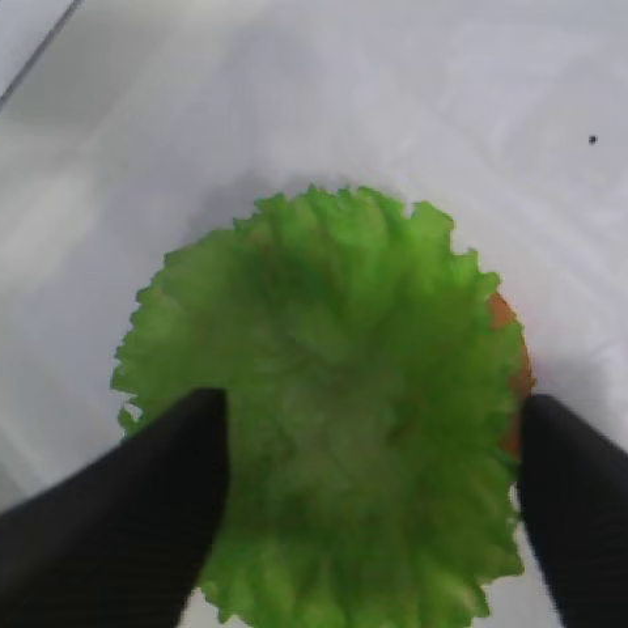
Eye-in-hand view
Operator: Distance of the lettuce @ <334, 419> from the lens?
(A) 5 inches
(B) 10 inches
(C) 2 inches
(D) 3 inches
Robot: (A)
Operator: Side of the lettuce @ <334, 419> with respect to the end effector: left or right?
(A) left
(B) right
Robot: (A)
